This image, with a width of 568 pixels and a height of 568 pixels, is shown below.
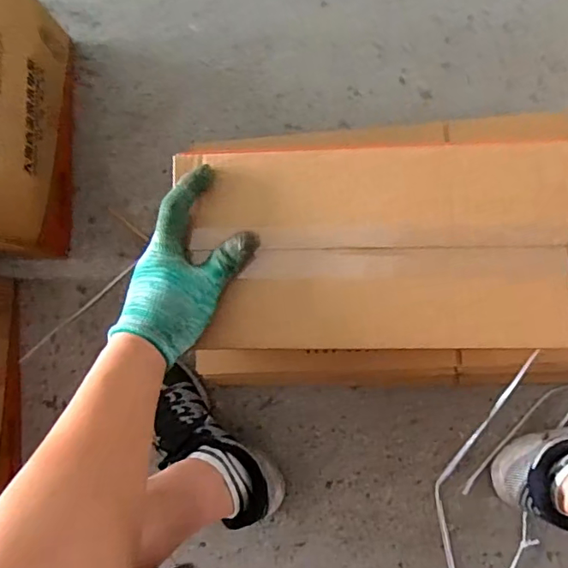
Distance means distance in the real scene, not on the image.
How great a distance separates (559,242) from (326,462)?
0.430 m

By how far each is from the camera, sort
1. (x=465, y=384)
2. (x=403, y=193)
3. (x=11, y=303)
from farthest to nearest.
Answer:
(x=11, y=303)
(x=465, y=384)
(x=403, y=193)

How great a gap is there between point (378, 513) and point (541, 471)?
0.717 ft

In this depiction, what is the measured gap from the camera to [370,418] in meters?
0.695

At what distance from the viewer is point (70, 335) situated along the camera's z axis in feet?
2.435

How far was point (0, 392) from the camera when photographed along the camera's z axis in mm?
713

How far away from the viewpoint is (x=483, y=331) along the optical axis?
42.3 cm

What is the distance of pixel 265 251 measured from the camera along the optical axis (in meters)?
0.454

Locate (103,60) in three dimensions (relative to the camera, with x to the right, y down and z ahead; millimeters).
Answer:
(-272, -334, 794)

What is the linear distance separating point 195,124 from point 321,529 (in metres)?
0.612

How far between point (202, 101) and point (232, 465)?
0.523 m

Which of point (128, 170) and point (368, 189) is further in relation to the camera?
point (128, 170)

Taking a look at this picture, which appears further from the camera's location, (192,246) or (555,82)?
(555,82)

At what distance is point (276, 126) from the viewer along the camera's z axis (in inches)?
29.84

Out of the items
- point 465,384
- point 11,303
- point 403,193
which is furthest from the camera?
point 11,303

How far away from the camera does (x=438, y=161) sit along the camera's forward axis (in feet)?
1.424

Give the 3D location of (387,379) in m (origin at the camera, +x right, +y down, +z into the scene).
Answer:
(0.141, 0.131, 0.688)

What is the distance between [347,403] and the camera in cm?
69.9

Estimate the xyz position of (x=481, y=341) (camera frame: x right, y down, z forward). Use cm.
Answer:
(16.4, 4.9, 42.3)

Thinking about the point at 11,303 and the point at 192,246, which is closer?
the point at 192,246

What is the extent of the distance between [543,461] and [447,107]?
0.480 meters

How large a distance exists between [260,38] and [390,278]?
1.625ft

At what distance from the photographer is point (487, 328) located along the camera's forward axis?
0.423 meters
